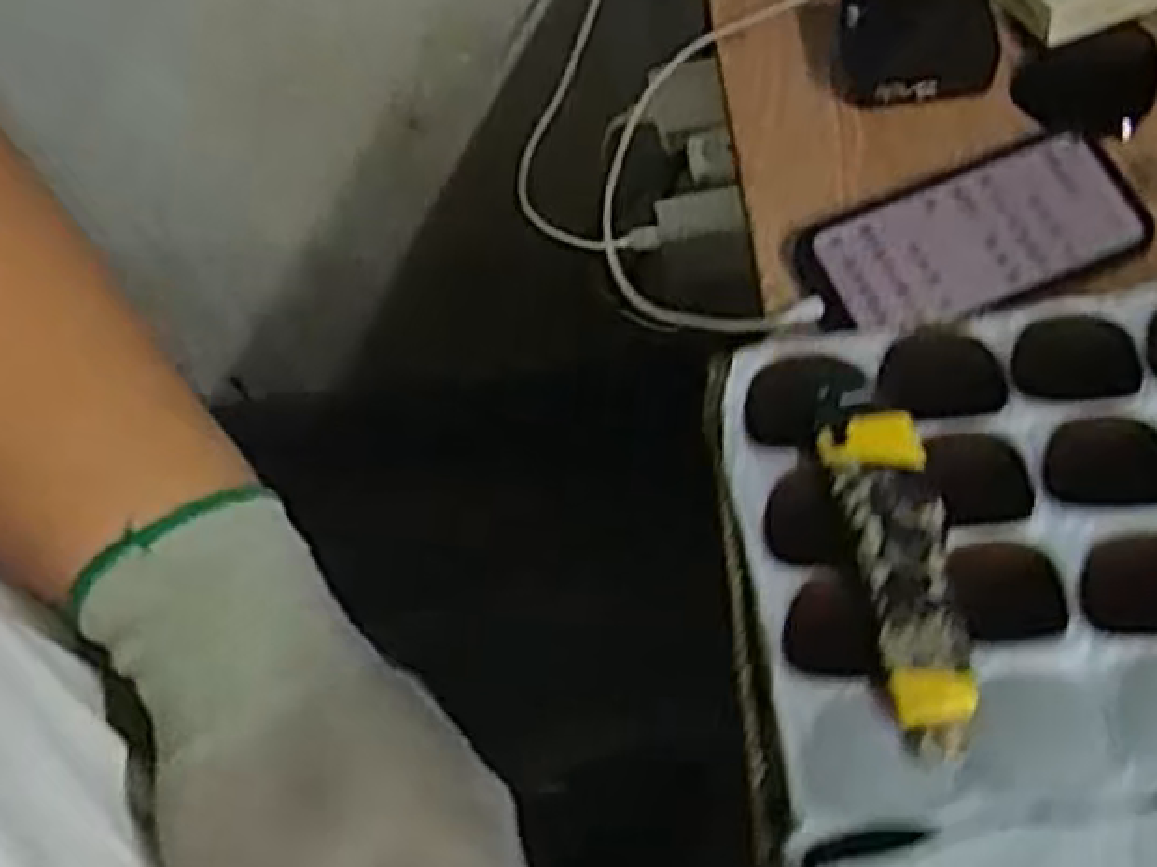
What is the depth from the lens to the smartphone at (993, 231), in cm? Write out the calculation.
Edge pixels: (803, 291), (1121, 175)
True size across the line of sight: about 16.4 cm
Apparent size = sqrt((1121 - 803)^2 + (291 - 175)^2) = 338 px
Focal length: about 1270 px
Distance from the camera = focal length * true size / apparent size = 1270 * 16.4 / 338 = 61.6 cm
